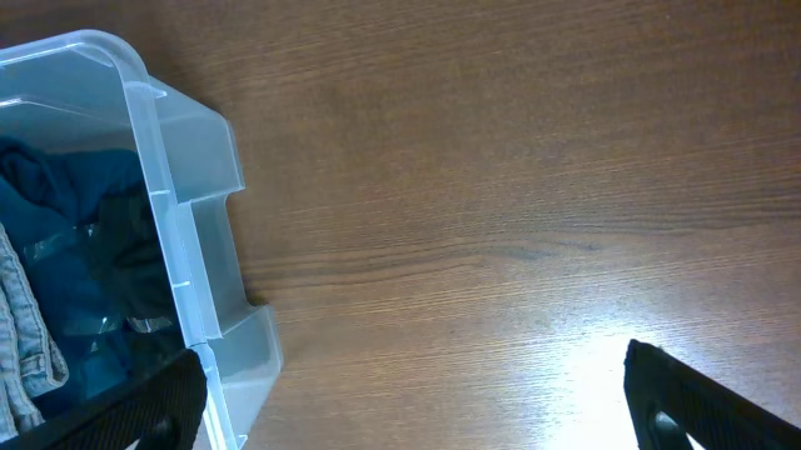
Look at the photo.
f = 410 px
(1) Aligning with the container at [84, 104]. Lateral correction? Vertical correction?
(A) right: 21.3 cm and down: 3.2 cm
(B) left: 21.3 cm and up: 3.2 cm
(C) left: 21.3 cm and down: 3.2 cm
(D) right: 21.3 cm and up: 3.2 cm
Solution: B
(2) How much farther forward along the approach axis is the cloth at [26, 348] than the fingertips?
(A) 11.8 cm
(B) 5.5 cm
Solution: A
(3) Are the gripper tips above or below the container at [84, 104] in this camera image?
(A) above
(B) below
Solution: B
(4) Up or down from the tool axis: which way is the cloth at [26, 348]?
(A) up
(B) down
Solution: B
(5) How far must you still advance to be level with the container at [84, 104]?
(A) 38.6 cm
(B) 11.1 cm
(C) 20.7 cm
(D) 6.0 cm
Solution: C
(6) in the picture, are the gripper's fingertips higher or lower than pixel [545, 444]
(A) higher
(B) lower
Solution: A
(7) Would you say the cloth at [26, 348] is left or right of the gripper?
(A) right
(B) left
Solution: B
